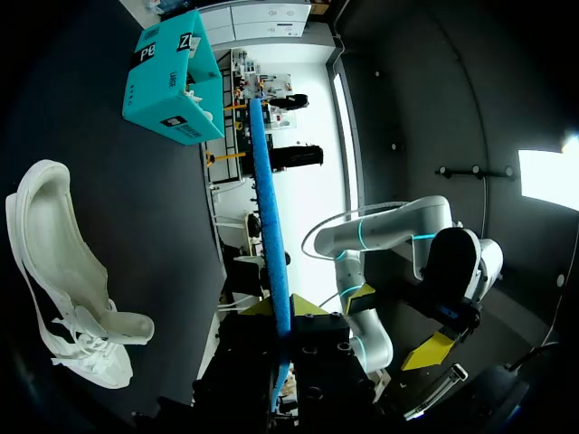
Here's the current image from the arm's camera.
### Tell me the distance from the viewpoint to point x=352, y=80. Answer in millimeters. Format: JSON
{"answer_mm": 2594}

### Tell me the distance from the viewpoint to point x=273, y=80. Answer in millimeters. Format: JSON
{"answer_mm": 2797}

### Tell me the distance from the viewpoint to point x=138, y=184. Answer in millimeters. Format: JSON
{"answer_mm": 325}

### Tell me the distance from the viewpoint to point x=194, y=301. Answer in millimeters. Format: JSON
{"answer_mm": 542}

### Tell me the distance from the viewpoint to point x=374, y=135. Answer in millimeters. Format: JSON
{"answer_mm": 2806}

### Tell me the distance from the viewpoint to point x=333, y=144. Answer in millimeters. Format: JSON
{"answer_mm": 3207}

